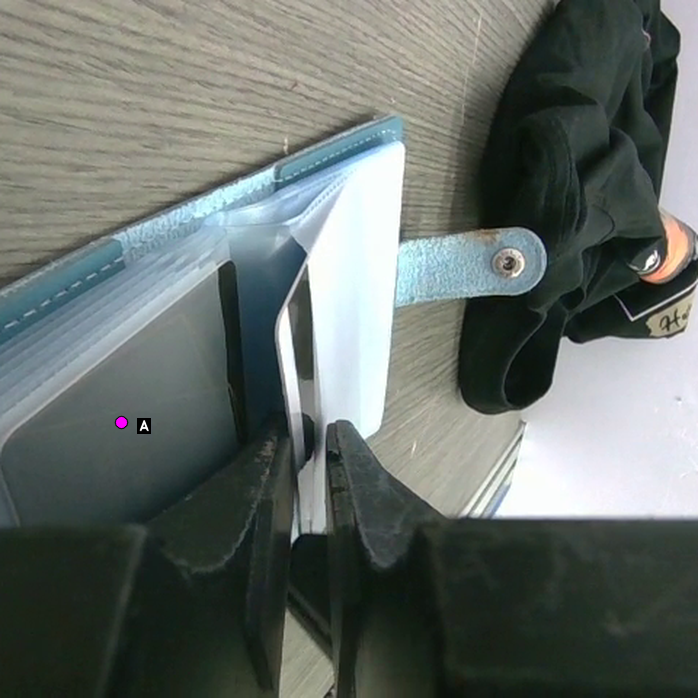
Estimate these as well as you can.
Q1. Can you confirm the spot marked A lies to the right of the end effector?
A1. no

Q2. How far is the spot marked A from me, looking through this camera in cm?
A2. approximately 9.3 centimetres

